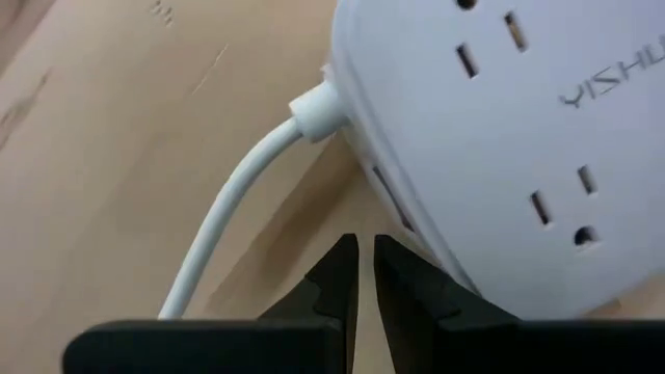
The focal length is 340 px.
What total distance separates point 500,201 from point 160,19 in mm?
109

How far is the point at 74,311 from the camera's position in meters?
0.110

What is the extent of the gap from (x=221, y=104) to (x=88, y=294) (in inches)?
3.01

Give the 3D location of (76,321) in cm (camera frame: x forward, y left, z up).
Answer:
(11.0, 8.6, -4.4)

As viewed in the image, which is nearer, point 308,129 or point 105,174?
point 308,129

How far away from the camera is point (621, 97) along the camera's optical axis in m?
0.074

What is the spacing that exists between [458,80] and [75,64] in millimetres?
111

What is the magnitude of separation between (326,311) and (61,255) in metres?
0.099

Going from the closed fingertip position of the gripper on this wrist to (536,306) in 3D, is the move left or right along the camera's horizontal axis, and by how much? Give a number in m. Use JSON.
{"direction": "right", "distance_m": 0.037}

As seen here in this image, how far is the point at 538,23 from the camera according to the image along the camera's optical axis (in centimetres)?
6.7

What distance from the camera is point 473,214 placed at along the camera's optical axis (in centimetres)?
7.3

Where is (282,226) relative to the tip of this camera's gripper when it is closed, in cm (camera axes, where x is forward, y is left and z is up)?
(0.4, 2.8, 0.7)

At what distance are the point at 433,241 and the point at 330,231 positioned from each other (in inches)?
1.86

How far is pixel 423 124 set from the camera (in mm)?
70

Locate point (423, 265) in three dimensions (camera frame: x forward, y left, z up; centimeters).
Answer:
(8.1, -2.1, -1.8)

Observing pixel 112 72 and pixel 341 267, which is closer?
pixel 341 267

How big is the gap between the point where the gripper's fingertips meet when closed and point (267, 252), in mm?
33

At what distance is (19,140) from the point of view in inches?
4.05

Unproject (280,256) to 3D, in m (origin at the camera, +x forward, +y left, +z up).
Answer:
(0.114, 0.019, -0.022)

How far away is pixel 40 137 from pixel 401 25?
0.112 m

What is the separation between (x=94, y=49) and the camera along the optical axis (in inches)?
4.01

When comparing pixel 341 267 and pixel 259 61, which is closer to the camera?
pixel 341 267

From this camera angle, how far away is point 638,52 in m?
0.073

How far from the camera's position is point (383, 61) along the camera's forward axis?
69 millimetres

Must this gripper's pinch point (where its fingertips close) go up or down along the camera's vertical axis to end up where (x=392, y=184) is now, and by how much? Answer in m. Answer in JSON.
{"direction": "up", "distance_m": 0.020}
